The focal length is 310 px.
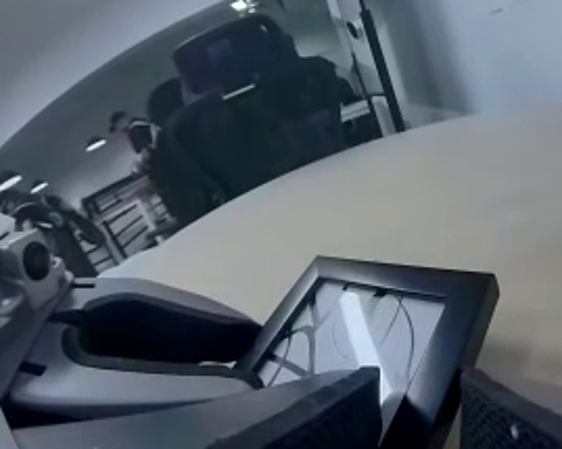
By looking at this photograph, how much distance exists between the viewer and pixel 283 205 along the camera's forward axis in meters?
0.566

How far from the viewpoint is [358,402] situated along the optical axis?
9.0 centimetres

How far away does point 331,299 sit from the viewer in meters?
0.141

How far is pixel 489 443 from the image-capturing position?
0.219ft

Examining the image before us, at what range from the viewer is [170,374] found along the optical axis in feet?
0.419

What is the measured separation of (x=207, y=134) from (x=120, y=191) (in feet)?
11.493

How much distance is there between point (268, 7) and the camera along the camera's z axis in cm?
275.2

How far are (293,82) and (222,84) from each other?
19.1 cm

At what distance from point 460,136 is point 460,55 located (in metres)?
0.708

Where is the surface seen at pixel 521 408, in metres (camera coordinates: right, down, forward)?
(0.058, 0.050, 0.059)

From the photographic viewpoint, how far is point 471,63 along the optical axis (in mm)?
867

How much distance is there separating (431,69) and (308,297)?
5.212 ft

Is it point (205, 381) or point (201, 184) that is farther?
point (201, 184)

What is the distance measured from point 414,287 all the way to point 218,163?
88.9 cm

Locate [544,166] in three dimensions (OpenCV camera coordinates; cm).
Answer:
(27.5, -6.6, 25.4)

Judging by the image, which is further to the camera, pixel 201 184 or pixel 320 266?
pixel 201 184

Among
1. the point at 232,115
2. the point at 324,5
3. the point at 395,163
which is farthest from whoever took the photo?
the point at 324,5

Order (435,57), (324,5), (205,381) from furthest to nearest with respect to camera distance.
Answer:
(324,5) → (435,57) → (205,381)

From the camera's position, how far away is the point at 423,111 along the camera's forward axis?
1793 millimetres

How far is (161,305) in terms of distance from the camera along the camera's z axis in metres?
0.177

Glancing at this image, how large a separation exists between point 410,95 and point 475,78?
1.163 m

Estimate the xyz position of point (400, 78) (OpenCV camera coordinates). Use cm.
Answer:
(81.4, -110.3, 209.9)

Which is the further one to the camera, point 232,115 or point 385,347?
point 232,115
